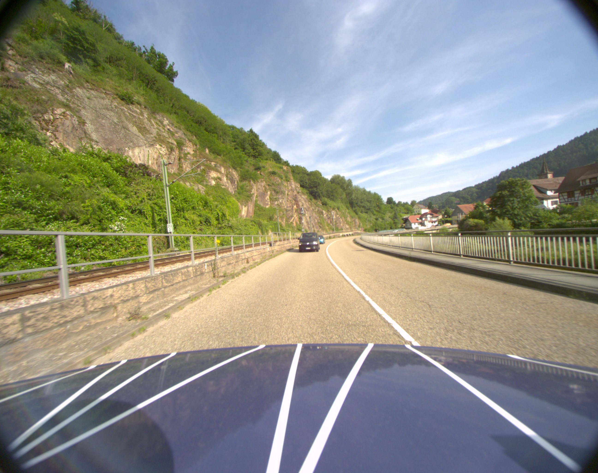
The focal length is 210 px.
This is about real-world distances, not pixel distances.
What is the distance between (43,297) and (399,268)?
39.1ft

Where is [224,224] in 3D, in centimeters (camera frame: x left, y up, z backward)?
(1077, 199, -2998)

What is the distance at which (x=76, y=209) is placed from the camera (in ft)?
43.1

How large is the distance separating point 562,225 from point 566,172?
31107 millimetres

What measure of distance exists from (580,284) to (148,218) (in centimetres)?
2402

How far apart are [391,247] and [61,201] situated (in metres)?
23.8

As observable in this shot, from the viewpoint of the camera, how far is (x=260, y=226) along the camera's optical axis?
135 ft

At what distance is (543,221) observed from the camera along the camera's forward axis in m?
41.3

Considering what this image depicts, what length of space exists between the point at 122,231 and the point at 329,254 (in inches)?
579

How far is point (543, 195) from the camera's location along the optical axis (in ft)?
195

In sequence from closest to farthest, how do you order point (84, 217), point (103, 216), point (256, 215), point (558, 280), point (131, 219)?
1. point (558, 280)
2. point (84, 217)
3. point (103, 216)
4. point (131, 219)
5. point (256, 215)

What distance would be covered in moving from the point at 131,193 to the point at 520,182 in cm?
6798

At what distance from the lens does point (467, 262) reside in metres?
8.93

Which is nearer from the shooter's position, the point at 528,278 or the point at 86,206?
the point at 528,278

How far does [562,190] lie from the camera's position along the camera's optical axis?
5300 cm

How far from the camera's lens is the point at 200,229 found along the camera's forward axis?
2610 cm

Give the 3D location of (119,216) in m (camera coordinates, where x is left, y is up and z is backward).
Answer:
(13.67, 1.70, -15.91)

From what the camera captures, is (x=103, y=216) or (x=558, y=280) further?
(x=103, y=216)

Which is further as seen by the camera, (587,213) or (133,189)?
(587,213)

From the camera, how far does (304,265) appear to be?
11662 millimetres

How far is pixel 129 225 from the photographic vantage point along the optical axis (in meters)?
16.9

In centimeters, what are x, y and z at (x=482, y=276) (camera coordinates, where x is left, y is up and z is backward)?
(-585, -120, -672)

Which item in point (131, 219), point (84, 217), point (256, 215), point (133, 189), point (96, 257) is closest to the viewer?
point (96, 257)
